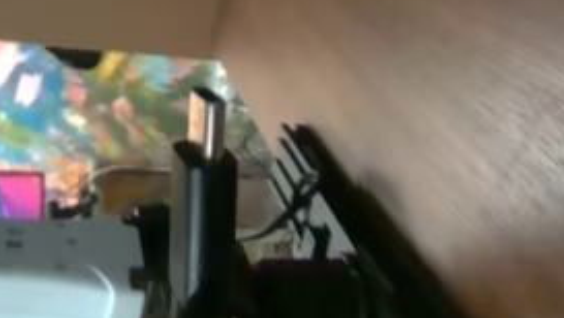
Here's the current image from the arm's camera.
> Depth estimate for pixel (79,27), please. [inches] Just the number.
32.6
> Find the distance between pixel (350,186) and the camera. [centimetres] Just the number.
50.1
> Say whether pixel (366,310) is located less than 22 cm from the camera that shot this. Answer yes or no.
No
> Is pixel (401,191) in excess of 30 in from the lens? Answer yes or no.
No
